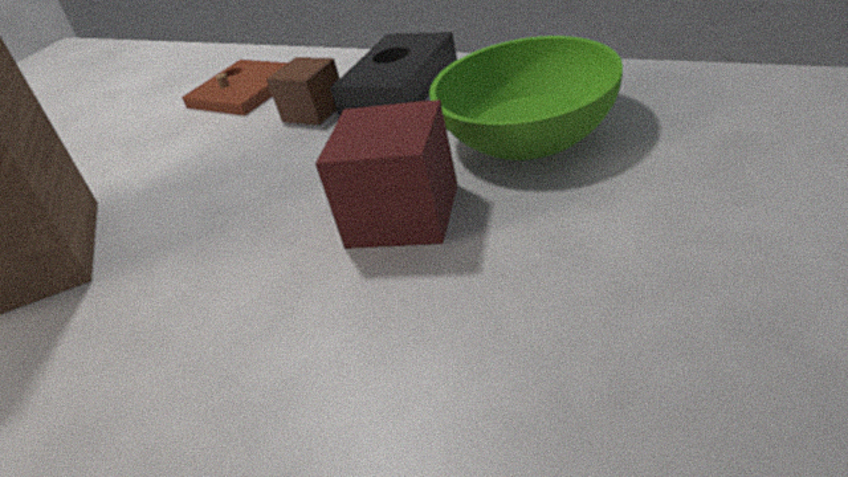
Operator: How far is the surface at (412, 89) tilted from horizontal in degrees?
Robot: 90
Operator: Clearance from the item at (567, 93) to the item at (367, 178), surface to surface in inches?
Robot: 0.4
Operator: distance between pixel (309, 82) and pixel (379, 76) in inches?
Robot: 1.7
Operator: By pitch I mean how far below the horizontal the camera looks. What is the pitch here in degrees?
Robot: 36
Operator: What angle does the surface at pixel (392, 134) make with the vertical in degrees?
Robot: 90
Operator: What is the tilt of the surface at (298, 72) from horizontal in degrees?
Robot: 0
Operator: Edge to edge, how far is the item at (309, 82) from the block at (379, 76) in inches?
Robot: 0.2
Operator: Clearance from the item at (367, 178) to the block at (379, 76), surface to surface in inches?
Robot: 3.0
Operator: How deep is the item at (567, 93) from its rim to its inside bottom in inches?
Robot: 1.1
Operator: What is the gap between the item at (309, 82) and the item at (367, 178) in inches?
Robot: 3.8
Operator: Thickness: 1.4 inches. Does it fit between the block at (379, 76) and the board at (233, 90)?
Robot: Yes
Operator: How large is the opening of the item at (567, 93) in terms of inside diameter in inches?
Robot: 3.8
